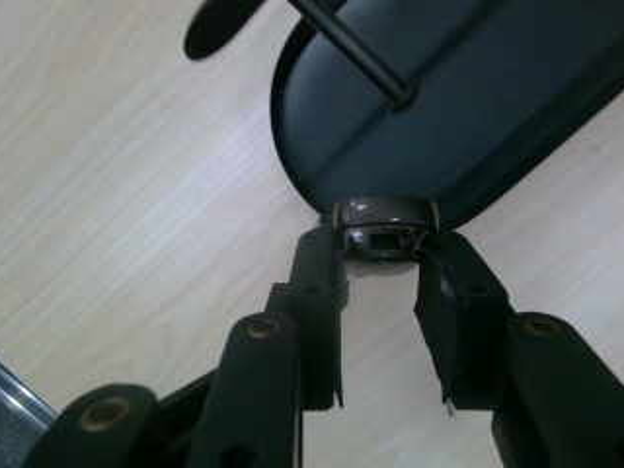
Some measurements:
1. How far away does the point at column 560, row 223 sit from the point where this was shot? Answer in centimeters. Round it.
27
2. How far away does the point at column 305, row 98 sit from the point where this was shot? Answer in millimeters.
266
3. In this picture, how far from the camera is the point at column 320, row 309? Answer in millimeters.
77
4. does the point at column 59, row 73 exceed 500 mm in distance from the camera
nope
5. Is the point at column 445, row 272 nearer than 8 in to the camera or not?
yep
